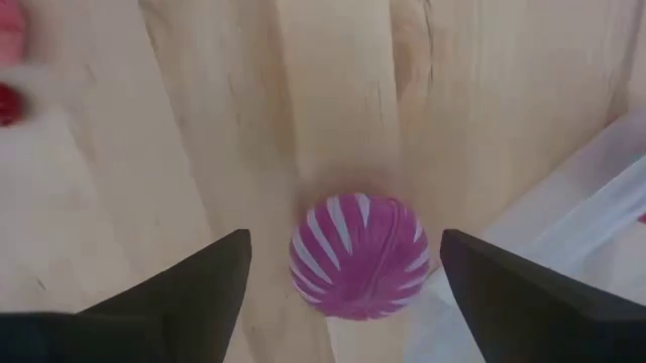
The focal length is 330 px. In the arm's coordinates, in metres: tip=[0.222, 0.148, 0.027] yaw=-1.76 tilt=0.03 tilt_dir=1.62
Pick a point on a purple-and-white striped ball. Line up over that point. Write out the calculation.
Purple-and-white striped ball: at (339, 272)
Going straight down, the gripper lands at: (346, 192)
Offset right in the image ~ -0.003 m
Offset up in the image ~ -0.018 m
Image right, in the arm's axes = (cos(yaw), sin(yaw)) = (cos(-1.76), sin(-1.76)) = (-0.188, -0.982)
Image up, in the arm's axes = (-sin(yaw), cos(yaw)) = (0.982, -0.188)
Move = offset right * image right + offset up * image up = -0.003 * (-0.188, -0.982) + (-0.018) * (0.982, -0.188) = (-0.017, 0.006) m
New position = tip + move = (0.222, 0.148) + (-0.017, 0.006) = (0.205, 0.154) m
Distance to move = sqrt((-0.017)**2 + 0.006**2) = 0.018 m
Already lined up (within 0.02 m)? 0.018 < 0.02, so yes
